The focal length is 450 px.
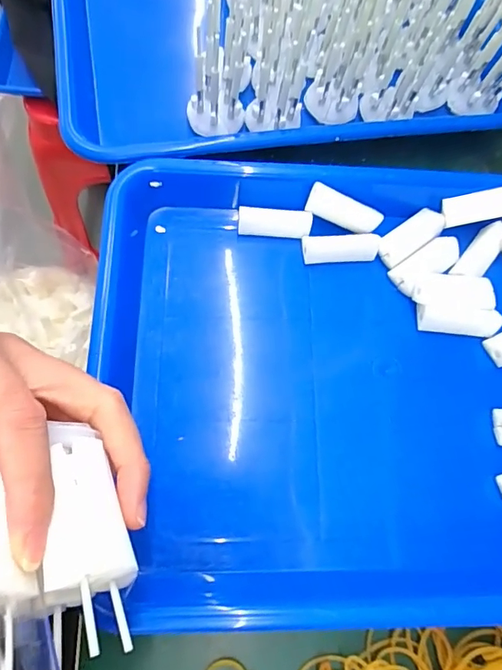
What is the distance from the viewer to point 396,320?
10.97 inches

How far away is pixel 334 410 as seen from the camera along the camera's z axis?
25.8cm

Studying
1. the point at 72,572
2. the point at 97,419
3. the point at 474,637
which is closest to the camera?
the point at 72,572

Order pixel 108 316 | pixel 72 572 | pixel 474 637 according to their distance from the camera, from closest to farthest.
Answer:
pixel 72 572, pixel 474 637, pixel 108 316

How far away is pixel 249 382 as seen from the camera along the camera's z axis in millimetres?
260

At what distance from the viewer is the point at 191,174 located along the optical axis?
0.279 metres

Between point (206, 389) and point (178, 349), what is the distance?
2.9 cm

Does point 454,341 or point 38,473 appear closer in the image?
point 38,473

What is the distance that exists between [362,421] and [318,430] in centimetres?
2.6

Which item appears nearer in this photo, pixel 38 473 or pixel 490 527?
pixel 38 473

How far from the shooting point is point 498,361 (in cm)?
27.0

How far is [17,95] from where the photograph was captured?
65.7cm

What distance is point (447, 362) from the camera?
27.3cm

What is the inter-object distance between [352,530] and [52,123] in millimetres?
676

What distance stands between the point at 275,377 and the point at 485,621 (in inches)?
5.96

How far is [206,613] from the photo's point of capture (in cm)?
20.2

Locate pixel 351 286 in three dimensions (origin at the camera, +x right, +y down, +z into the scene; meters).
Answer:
(0.063, -0.030, 0.285)

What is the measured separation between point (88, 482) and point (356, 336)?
0.174m

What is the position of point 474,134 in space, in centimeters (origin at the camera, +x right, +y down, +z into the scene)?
(16.7, -14.9, 33.9)

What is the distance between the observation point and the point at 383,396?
0.264 m

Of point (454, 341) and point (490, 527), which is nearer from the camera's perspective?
point (490, 527)

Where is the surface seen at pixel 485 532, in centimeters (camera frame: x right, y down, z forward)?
(12.4, 10.4, 24.0)

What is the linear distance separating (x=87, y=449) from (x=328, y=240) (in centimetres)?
18.8
